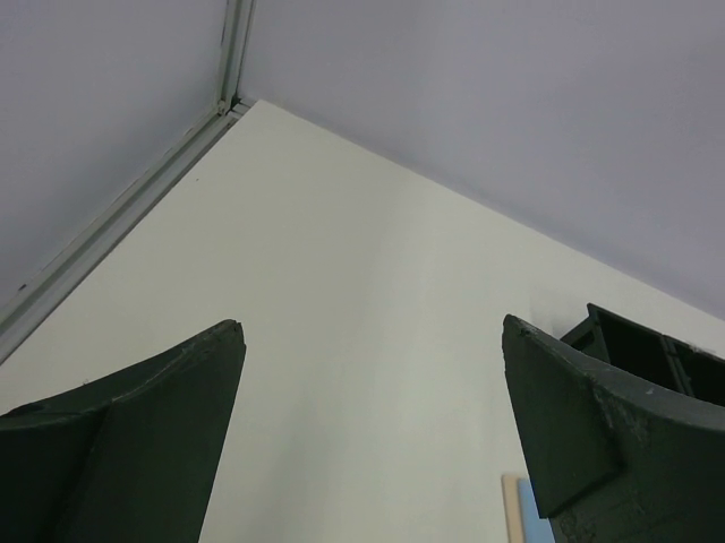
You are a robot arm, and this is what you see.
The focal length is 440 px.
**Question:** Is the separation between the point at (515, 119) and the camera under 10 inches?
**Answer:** nope

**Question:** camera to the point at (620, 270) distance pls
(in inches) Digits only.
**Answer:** 32.9

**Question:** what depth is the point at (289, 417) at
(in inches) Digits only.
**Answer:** 15.9

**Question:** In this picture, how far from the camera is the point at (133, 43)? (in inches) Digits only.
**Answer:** 17.7

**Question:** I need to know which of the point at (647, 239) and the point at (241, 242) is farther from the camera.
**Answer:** point at (647, 239)

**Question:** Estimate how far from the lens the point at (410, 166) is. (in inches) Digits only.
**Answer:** 30.9

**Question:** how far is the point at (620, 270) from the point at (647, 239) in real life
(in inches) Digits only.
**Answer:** 3.1

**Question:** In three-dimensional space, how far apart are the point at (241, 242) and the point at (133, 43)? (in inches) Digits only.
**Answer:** 9.1

